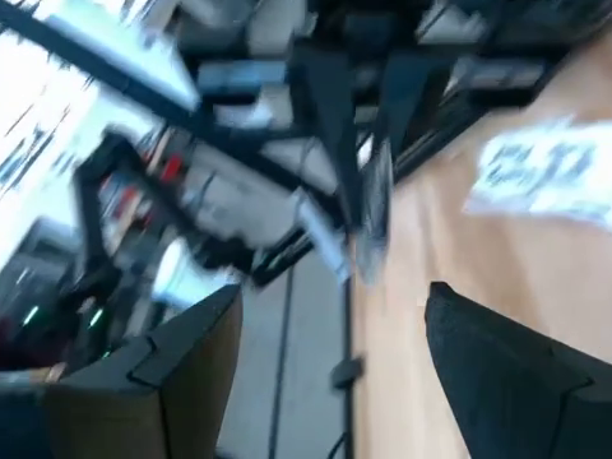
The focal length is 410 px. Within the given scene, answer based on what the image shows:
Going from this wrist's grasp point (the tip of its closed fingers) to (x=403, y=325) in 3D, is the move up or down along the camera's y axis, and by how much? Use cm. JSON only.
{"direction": "down", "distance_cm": 9.1}

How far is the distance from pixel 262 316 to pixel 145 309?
1172 mm

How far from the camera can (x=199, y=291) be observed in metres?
2.927

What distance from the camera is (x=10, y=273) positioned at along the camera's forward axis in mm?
3965

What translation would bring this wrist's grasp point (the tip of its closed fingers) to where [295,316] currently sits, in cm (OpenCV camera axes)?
(-6.9, 46.4, 217.3)

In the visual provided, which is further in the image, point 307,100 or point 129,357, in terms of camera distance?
point 307,100

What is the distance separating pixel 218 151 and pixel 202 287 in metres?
2.497

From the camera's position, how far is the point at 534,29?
177mm

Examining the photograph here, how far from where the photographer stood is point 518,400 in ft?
0.226

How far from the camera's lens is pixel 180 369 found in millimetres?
65

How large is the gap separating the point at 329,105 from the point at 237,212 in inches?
154.10

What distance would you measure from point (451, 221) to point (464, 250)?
0.159ft

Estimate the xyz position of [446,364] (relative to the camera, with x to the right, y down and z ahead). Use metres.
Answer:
(0.032, 0.030, 0.093)

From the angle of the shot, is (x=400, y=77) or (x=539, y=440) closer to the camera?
(x=539, y=440)

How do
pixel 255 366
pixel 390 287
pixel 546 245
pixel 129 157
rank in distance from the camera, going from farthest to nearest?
pixel 255 366, pixel 129 157, pixel 390 287, pixel 546 245

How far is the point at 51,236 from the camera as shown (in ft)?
13.885

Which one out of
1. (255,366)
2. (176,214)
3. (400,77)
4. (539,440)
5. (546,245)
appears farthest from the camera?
(255,366)

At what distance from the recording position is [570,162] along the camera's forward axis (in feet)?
1.207

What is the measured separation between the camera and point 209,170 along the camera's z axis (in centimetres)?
423.2

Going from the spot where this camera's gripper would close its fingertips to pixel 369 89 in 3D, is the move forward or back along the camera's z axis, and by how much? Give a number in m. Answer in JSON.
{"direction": "forward", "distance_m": 0.088}

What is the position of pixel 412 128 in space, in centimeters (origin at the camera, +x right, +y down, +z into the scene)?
(5.1, -4.9, 20.1)

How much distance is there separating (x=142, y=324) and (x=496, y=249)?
10.639ft

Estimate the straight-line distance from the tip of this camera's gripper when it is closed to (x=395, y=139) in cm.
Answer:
10.2

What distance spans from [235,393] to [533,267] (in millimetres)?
2362

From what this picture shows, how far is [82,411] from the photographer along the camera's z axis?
0.040 meters

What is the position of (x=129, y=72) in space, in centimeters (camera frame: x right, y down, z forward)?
(-22.1, -19.7, 50.8)

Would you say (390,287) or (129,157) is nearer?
(390,287)
